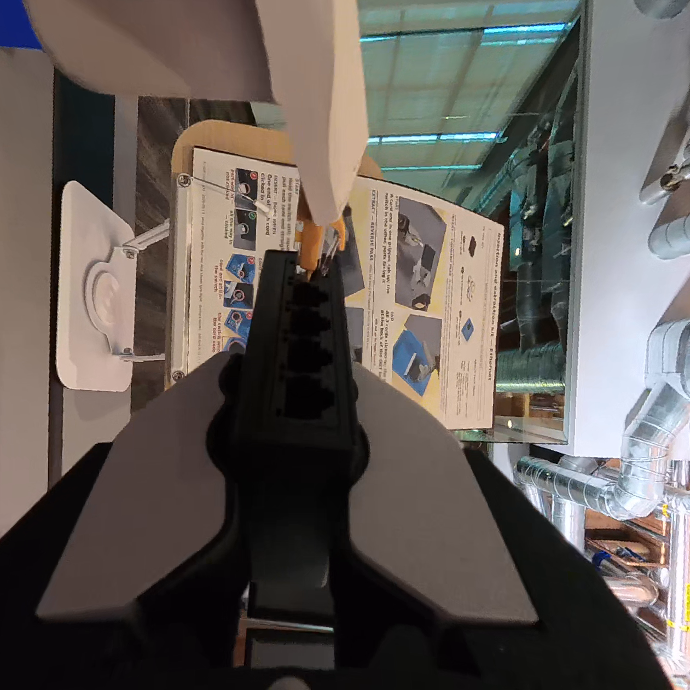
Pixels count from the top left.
<question>If I'm looking through this camera, how far away is the yellow plug at 314,245?</question>
<answer>12.2 cm.</answer>
<question>Under 5 cm from the camera, the black network switch at 293,365?</question>
<answer>No.</answer>
<question>The surface at 206,239 — depth?</question>
<answer>44.8 cm.</answer>
<question>What's the range from the camera to the surface at 661,425?</question>
<answer>257.8 cm.</answer>
<question>From where the camera sits, does the surface at 480,25 lie nearer than the surface at 189,424?</question>
<answer>No.</answer>
